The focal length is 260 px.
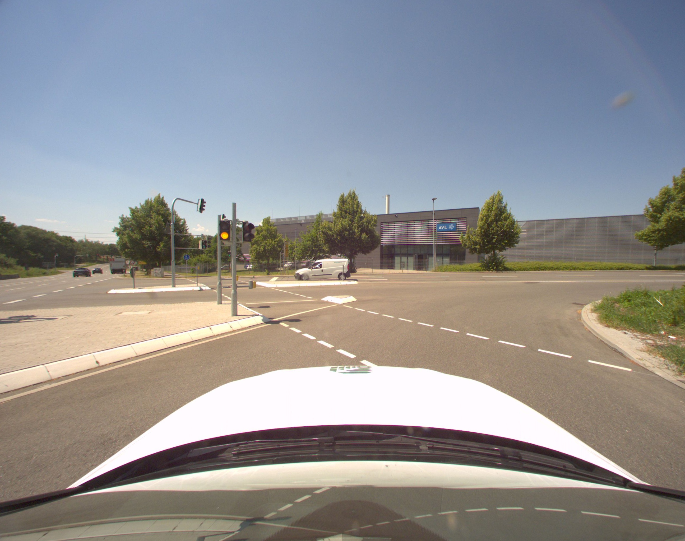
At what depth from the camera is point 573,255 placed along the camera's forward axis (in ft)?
133

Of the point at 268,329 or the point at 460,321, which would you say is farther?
the point at 460,321

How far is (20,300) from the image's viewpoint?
12.6m

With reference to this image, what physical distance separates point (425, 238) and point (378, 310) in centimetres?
4749

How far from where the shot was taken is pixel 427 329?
6.52m

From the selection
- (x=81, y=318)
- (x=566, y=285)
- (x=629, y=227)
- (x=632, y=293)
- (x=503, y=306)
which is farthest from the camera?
(x=629, y=227)

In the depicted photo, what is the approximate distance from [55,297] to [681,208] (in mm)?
48068

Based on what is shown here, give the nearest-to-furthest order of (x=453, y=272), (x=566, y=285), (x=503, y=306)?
(x=503, y=306) < (x=566, y=285) < (x=453, y=272)

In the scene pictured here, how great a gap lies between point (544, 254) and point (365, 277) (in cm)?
3534

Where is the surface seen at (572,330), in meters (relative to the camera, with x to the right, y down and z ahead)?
(5.75, 1.54, 6.55)

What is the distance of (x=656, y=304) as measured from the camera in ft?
28.5

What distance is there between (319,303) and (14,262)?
94.3 meters

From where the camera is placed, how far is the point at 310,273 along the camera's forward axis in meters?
21.2

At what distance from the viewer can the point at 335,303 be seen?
1054cm

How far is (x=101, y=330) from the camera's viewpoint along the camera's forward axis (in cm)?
565

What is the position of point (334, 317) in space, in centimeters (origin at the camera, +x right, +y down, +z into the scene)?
(-41, 148, 799)

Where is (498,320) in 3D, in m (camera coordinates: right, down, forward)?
(4.46, 1.50, 7.58)

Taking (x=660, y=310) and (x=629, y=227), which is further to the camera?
(x=629, y=227)

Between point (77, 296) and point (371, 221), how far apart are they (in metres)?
24.7

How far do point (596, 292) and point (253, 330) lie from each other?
17.9m

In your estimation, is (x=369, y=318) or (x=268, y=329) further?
(x=369, y=318)

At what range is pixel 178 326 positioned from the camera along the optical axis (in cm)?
608

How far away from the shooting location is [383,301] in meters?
11.4
